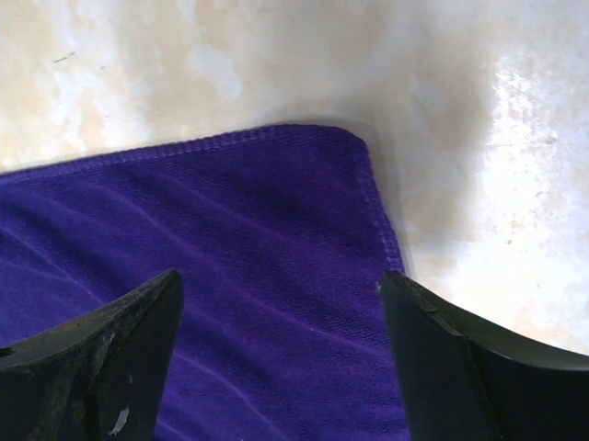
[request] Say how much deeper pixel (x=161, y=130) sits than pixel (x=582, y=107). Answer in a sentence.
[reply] Along the depth axis, pixel (x=161, y=130) lies beyond pixel (x=582, y=107) by 1.8 in.
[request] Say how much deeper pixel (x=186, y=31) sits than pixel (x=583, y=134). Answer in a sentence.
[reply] Along the depth axis, pixel (x=186, y=31) lies beyond pixel (x=583, y=134) by 0.9 in.
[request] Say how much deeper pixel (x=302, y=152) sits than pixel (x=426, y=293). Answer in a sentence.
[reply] Along the depth axis, pixel (x=302, y=152) lies beyond pixel (x=426, y=293) by 1.7 in.
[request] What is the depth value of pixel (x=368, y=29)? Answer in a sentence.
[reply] The camera sees pixel (x=368, y=29) at a depth of 5.4 in.
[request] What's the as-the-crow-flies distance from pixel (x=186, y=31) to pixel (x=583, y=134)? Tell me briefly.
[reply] Straight-line distance, pixel (x=186, y=31) to pixel (x=583, y=134): 5.8 in.
